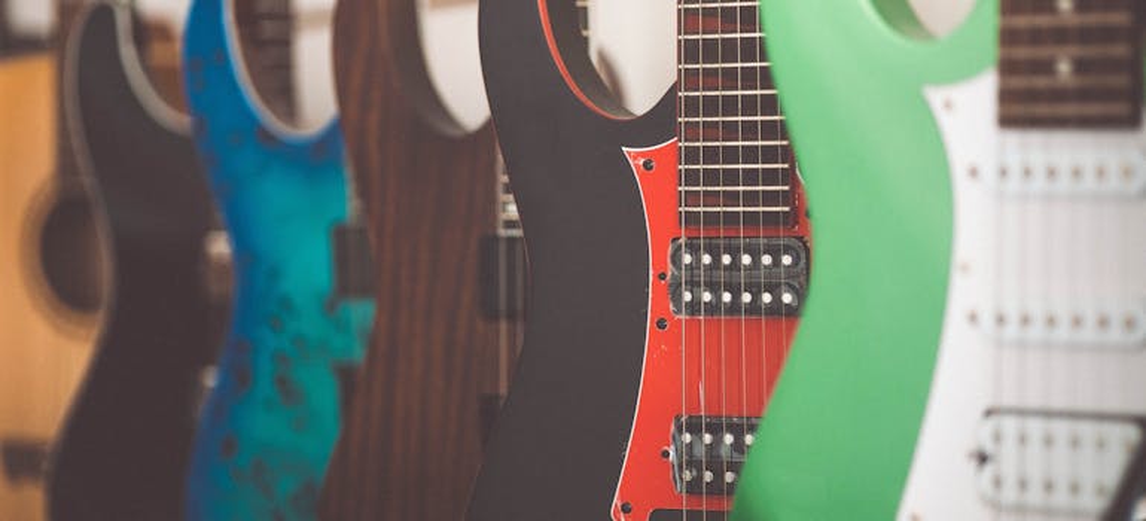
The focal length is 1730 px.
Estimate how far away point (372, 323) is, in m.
1.03
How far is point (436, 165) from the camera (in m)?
1.01
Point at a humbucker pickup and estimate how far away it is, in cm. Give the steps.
Position in the image: (737, 276)
Edge pixels: (668, 279), (807, 274)
Apparent size = sqrt((807 - 668)^2 + (279 - 274)^2) = 139 px
True size ≈ 7.2 cm
Depth = focal length * true size / apparent size = 1730 * 7.2 / 139 = 89.6 cm
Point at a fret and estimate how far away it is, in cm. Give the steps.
Position in the image: (732, 155)
Edge pixels: (680, 155), (791, 154)
Apparent size = sqrt((791 - 680)^2 + (155 - 154)^2) = 111 px
True size ≈ 5.8 cm
Depth = focal length * true size / apparent size = 1730 * 5.8 / 111 = 90.4 cm
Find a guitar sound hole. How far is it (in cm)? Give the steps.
Position in the image: (72, 253)
Edge pixels: (64, 191), (79, 311)
Apparent size = sqrt((79 - 64)^2 + (311 - 191)^2) = 121 px
True size ≈ 8.4 cm
Depth = focal length * true size / apparent size = 1730 * 8.4 / 121 = 120.1 cm
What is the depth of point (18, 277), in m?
1.19
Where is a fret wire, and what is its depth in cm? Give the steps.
Position in the image: (735, 188)
Edge pixels: (677, 189), (791, 188)
Apparent size = sqrt((791 - 677)^2 + (189 - 188)^2) = 114 px
True size ≈ 5.9 cm
Depth = focal length * true size / apparent size = 1730 * 5.9 / 114 = 89.5 cm
